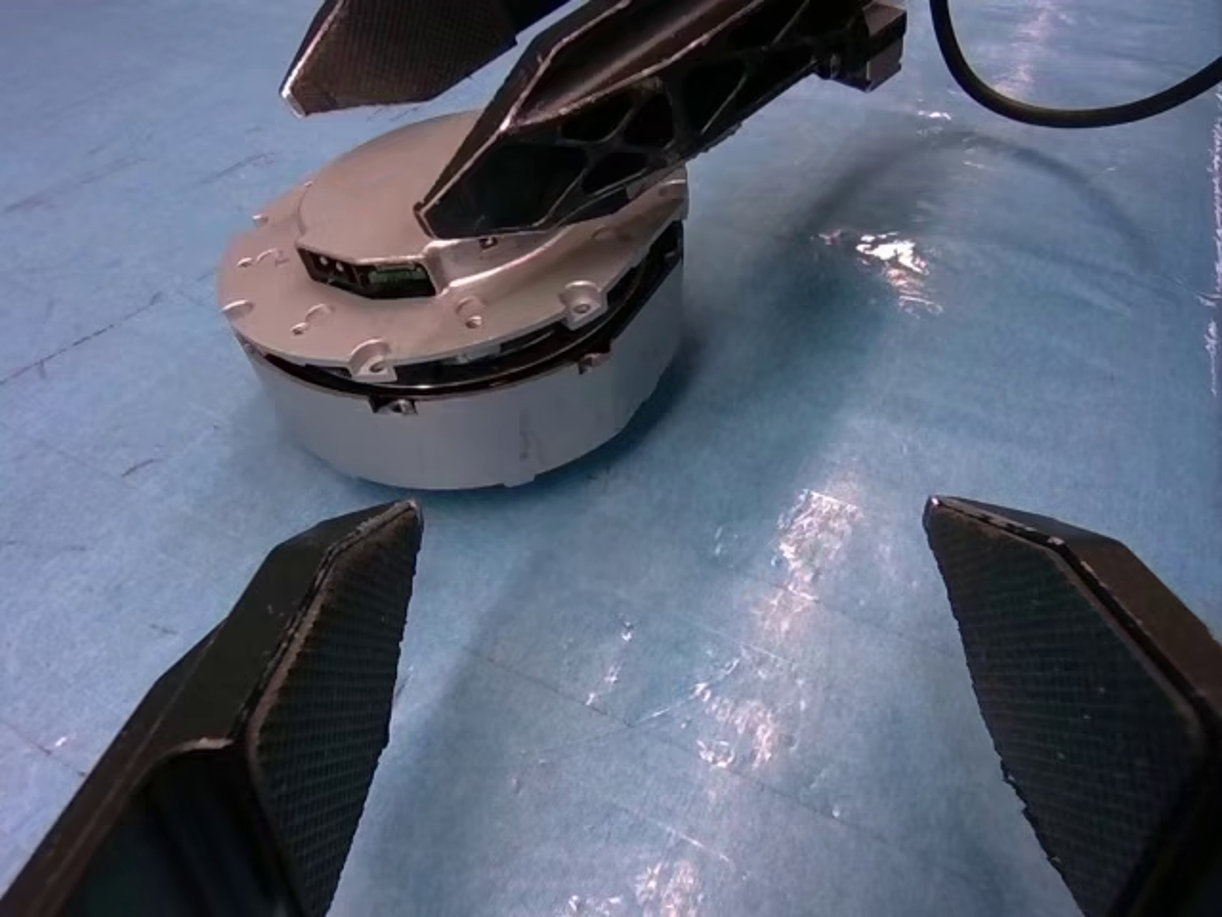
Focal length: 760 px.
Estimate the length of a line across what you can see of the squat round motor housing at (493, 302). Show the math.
True size ≈ 9.1 cm
Edges: (217, 289), (681, 312)
Size in the image = √((681 - 217)² + (312 - 289)²) = 465 px
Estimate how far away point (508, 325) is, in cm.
12.7
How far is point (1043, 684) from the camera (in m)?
0.08
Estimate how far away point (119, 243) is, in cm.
22.7
